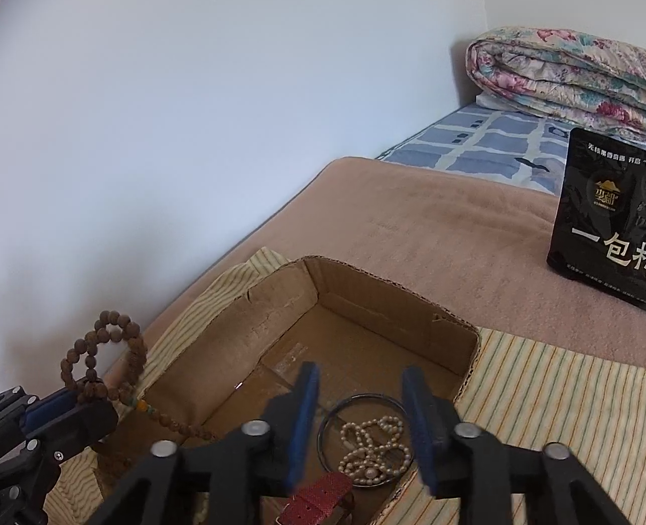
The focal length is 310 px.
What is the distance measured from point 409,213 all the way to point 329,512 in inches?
13.94

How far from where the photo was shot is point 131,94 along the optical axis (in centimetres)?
27.2

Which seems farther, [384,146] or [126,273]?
[384,146]

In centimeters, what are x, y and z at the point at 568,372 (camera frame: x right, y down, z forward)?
(19.0, 8.3, 17.3)

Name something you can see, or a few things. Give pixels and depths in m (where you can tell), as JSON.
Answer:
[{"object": "dark bangle", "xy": [334, 418]}, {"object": "open cardboard box", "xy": [394, 302], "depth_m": 0.216}, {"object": "bead string", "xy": [103, 358]}, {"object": "black snack bag", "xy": [645, 237]}, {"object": "red watch strap", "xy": [313, 513], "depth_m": 0.114}, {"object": "folded floral quilt", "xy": [574, 77], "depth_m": 0.554}]

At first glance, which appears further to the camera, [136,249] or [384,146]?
[384,146]

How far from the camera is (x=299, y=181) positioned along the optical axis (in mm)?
511

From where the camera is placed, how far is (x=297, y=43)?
0.410 m

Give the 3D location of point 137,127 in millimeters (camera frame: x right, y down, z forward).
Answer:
(-224, -164, 294)

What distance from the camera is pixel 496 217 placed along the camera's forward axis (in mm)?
346

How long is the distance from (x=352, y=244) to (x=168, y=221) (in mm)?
240

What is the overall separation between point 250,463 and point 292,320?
214mm

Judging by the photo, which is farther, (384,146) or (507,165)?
(384,146)

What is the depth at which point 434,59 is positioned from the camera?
0.706 m

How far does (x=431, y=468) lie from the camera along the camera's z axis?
0.202 feet

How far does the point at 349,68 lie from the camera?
1.661 ft

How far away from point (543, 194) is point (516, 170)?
113 millimetres

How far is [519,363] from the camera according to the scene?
0.196 meters
